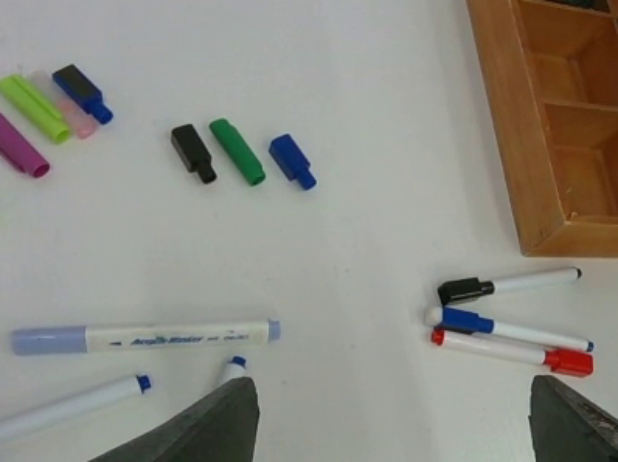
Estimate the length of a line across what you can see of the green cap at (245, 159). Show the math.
Actual size ≈ 4.3 cm
Opposite edges: (216, 121), (262, 182)
Size in pixels = √((262 − 216)² + (182 − 121)²) = 76 px
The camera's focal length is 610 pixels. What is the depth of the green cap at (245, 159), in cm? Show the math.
Distance = focal length × actual size / size in pixels = 610 × 4.3 / 76 = 34.5 cm
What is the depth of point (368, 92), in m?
0.399
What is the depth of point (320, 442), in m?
0.311
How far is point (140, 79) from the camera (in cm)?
34.5
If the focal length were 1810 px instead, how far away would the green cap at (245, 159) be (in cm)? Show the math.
Distance = focal length × actual size / size in pixels = 1810 × 4.3 / 76 = 102.4 cm
